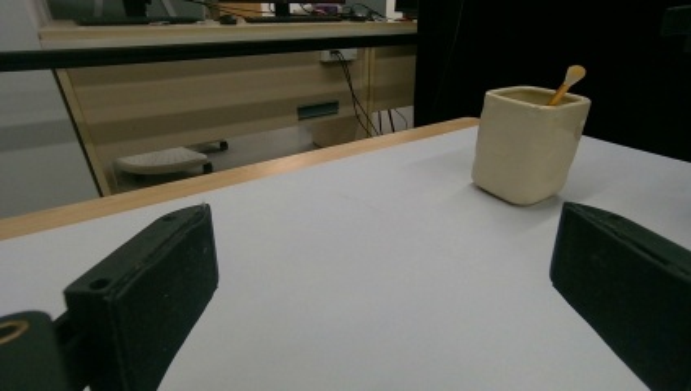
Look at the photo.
1. Tell me how wide the cup is. [inches]
3.8 inches
2. Depth reading at the cup? [inches]
13.0 inches
